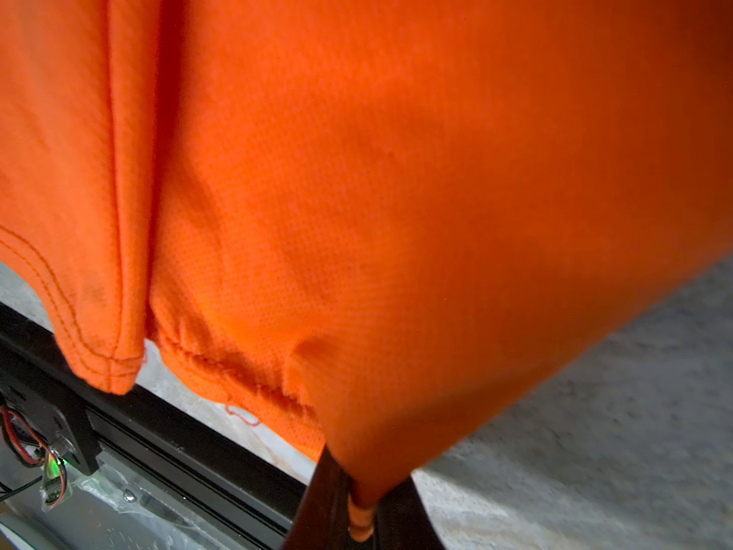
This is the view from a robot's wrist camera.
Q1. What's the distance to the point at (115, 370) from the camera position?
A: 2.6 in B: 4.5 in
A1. B: 4.5 in

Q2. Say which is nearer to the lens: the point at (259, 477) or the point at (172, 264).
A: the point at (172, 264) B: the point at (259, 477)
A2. A: the point at (172, 264)

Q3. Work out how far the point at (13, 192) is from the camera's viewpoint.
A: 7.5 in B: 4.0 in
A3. B: 4.0 in

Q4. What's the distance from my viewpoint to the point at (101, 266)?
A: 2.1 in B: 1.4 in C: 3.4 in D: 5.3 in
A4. C: 3.4 in

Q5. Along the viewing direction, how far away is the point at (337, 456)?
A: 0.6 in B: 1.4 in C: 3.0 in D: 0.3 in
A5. C: 3.0 in

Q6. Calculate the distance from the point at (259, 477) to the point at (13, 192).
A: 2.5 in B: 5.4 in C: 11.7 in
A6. B: 5.4 in

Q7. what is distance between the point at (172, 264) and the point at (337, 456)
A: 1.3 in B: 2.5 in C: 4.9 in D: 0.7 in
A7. B: 2.5 in

